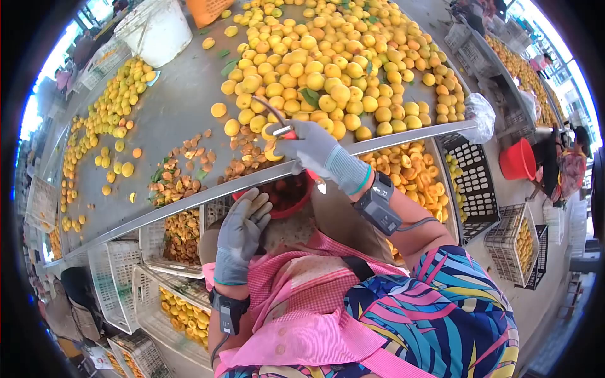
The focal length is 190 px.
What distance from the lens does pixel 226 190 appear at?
405 millimetres

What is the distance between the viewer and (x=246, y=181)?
0.41 m

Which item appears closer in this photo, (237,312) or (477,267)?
(477,267)

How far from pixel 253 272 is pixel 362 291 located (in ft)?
0.76

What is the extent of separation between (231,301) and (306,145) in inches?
10.04

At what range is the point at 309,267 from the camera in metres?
0.40

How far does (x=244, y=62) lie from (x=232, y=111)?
16.6cm

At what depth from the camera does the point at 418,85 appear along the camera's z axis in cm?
51.3

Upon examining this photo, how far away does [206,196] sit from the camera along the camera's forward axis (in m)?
0.40

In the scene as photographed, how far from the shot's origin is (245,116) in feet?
1.45

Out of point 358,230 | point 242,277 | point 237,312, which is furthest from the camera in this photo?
point 358,230

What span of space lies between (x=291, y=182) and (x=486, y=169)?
926mm

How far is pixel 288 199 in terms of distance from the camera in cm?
77.9

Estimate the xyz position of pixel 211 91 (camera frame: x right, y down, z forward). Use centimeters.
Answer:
(-31.0, -32.6, 48.1)

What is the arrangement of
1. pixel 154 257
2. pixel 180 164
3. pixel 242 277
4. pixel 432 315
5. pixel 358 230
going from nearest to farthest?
pixel 432 315 < pixel 242 277 < pixel 358 230 < pixel 180 164 < pixel 154 257

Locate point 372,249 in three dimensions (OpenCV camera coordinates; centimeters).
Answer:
(13.3, 11.7, 39.3)

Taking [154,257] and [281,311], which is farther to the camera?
[154,257]

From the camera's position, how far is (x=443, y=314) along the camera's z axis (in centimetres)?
15.2

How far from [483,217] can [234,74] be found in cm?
122.8

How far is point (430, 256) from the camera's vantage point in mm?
241

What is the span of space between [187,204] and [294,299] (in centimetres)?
32.1

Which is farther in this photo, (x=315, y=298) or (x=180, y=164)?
(x=180, y=164)

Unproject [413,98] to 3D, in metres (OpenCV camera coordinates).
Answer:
(0.328, -0.314, 0.503)
